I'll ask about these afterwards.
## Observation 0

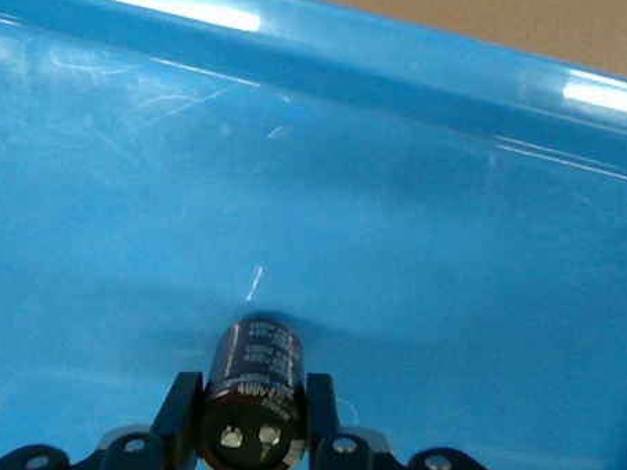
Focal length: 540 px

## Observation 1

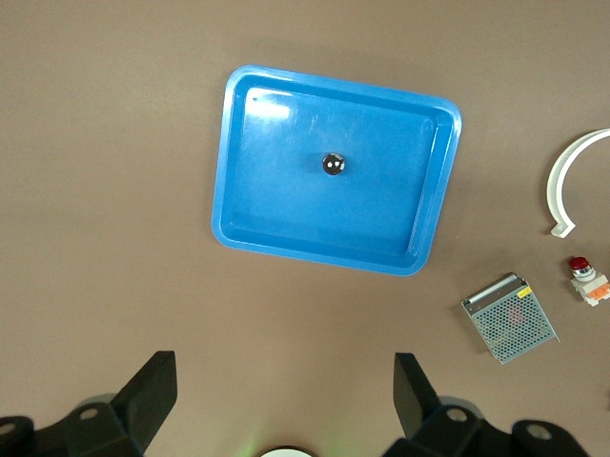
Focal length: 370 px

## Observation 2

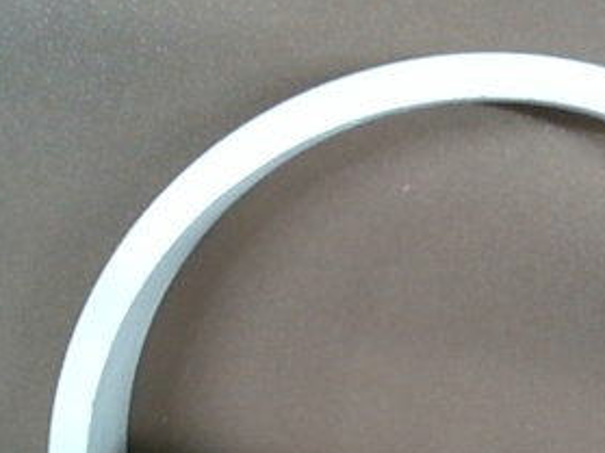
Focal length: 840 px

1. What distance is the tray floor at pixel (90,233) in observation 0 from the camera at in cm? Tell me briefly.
Around 18.1 cm.
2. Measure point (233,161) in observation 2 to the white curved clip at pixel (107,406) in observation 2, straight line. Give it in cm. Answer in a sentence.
The distance is about 5.1 cm.
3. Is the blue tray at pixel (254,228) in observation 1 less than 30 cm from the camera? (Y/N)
N
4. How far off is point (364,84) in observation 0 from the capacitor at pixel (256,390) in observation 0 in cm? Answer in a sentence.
I'd say 9.3 cm.
